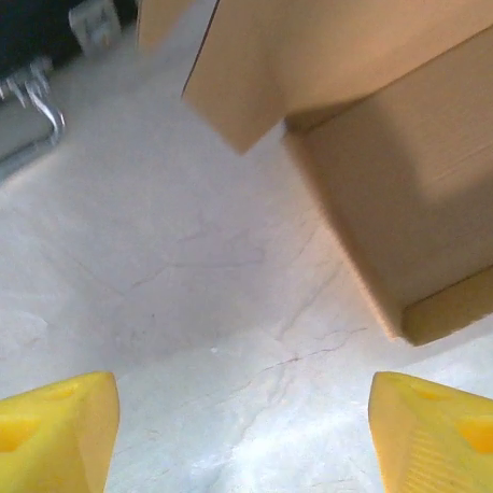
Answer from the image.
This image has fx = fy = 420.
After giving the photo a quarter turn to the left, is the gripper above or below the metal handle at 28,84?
above

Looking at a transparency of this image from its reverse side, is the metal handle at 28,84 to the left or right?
right

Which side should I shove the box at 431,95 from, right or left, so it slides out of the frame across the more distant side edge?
right

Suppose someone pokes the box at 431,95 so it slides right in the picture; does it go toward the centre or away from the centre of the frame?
away from the centre

